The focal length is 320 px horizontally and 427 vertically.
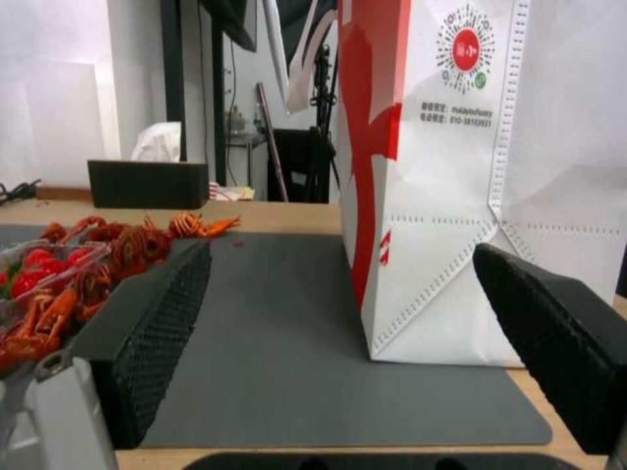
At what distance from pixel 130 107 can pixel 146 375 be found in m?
0.90

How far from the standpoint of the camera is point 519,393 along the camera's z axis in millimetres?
245

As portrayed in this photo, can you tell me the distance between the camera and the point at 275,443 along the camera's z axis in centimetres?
20.2

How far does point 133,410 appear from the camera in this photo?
0.238 feet

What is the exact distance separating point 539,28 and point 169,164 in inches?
26.18

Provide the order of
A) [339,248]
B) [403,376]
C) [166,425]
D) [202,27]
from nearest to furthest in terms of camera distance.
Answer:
[166,425]
[403,376]
[339,248]
[202,27]

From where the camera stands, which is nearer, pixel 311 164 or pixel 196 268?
pixel 196 268

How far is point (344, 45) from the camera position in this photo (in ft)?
1.08

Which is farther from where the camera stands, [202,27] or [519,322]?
[202,27]

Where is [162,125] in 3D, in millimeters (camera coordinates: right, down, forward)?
(-351, -191, 728)

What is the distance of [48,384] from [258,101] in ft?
9.11

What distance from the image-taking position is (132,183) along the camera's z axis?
68.8 cm

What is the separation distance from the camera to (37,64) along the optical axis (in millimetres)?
722

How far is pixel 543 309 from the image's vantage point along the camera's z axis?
0.284 ft

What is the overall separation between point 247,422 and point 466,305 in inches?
7.27

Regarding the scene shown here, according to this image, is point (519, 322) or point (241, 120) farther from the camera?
point (241, 120)

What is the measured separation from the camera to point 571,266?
251 millimetres

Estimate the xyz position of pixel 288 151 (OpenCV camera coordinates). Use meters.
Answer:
(-0.231, -0.544, 2.713)

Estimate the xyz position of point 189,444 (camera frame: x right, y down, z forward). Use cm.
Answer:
(-7.9, 9.9, 20.0)

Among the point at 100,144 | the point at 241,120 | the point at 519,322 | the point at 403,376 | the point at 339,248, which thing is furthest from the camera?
the point at 241,120

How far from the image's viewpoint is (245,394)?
0.780ft

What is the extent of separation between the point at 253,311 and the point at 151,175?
0.48 meters

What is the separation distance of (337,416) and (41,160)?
0.87m
